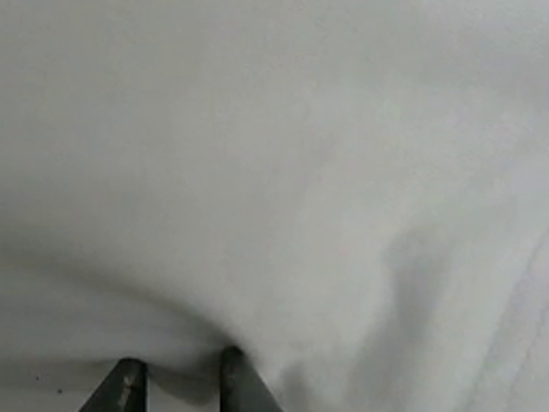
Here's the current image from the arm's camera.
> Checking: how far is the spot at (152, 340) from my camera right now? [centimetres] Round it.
It's roughly 14cm from the lens.
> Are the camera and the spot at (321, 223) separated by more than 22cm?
No.
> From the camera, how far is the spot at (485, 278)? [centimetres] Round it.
It's about 15cm away.
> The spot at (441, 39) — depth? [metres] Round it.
That's 0.13m.
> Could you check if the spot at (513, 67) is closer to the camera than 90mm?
No.
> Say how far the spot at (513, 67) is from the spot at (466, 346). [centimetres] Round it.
I'd say 5cm.
